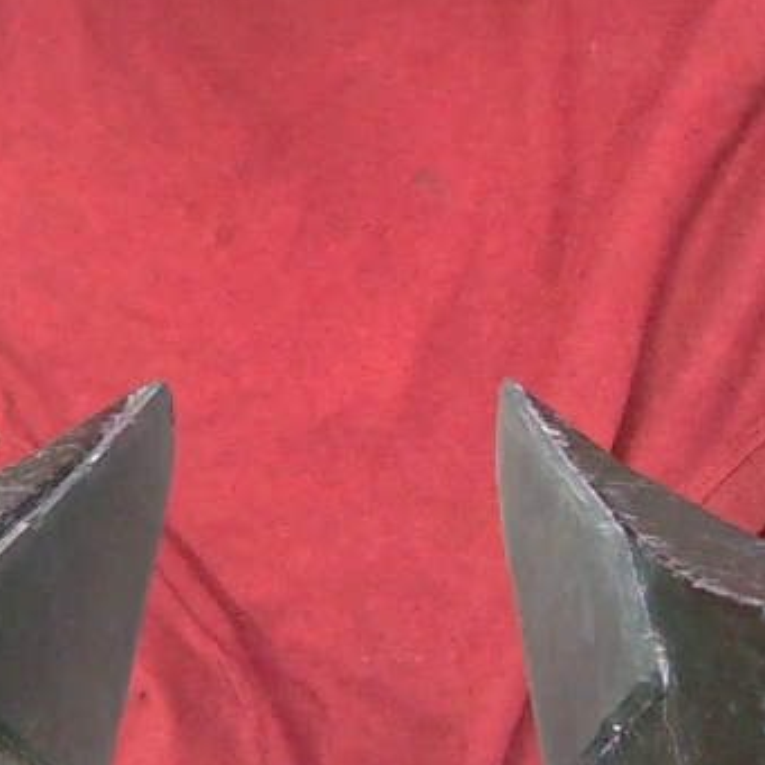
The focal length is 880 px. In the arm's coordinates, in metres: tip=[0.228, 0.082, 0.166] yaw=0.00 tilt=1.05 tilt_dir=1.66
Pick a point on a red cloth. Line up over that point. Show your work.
Red cloth: at (326, 97)
Going straight down, the gripper lands at: (423, 431)
Gap right in the image ≈ -0.035 m
Gap up in the image ≈ 0.122 m
Image right, in the arm's axes = (cos(yaw), sin(yaw)) = (cos(0.00), sin(0.00)) = (1.000, 0.000)
Image up, in the arm's axes = (-sin(yaw), cos(yaw)) = (0.000, 1.000)
Move = gap right × image right + gap up × image up = -0.035 × (1.000, 0.000) + 0.122 × (0.000, 1.000) = (-0.035, 0.122) m
Goal = tip + move = (0.228, 0.082) + (-0.035, 0.122) = (0.193, 0.204) m
Distance to move = √((-0.035)² + 0.122²) = 0.127 m
Lined up to begin with (within 0.02 m)? 0.127 ≥ 0.02, so no
